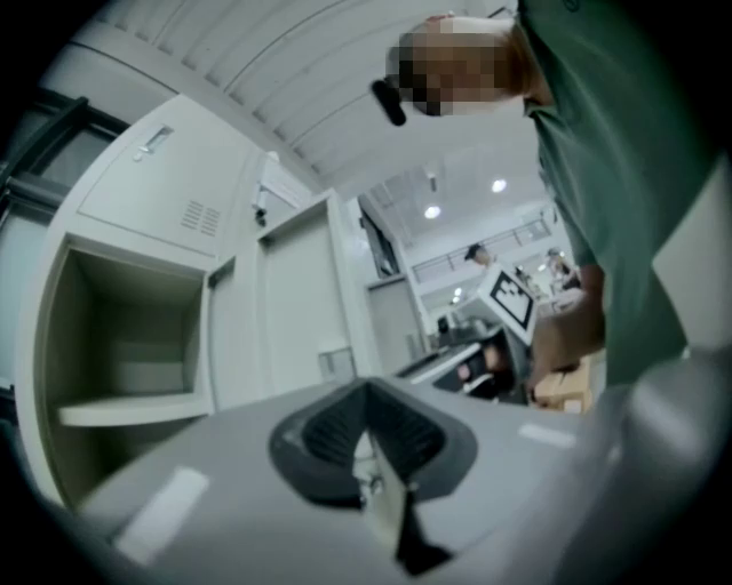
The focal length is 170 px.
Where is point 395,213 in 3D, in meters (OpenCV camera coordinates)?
(0.851, -2.425, 4.932)

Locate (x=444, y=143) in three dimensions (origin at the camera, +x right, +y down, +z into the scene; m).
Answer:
(0.599, -1.163, 1.023)

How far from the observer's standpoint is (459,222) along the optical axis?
5.573 m

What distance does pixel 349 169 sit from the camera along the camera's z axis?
122.4 centimetres

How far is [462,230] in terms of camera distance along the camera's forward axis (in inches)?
215.42

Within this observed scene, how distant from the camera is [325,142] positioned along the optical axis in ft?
3.116

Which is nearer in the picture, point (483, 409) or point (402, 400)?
point (483, 409)

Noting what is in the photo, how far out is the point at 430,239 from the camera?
5928mm

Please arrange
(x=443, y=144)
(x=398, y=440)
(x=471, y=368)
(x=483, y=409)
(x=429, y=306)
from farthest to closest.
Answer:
(x=429, y=306) → (x=443, y=144) → (x=471, y=368) → (x=398, y=440) → (x=483, y=409)

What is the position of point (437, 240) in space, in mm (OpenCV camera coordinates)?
(2527, -1876, 5804)

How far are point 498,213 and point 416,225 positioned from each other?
3.069 meters

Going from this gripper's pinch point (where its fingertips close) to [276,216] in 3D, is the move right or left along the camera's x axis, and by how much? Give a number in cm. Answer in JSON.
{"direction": "left", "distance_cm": 22.8}

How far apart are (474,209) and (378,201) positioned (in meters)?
3.897

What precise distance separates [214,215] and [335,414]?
0.363 meters

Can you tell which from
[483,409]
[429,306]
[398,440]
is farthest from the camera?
[429,306]

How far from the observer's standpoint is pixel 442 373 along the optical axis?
0.120 metres

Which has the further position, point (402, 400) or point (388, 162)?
point (388, 162)

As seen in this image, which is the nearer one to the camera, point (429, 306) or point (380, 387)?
point (380, 387)

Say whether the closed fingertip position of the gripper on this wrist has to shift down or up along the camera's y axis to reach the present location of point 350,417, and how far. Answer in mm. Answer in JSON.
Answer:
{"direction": "down", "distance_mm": 19}

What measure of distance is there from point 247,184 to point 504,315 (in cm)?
50.6

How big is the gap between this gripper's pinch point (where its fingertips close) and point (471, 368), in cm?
8.6

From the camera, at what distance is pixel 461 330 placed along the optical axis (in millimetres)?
154

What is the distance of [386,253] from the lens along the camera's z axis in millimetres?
4894

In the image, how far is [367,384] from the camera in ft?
0.325

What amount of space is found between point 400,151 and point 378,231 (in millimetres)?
3953

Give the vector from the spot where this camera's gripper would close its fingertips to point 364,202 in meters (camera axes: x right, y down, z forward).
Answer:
(-0.078, -2.218, 3.757)

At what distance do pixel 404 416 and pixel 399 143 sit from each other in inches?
61.66
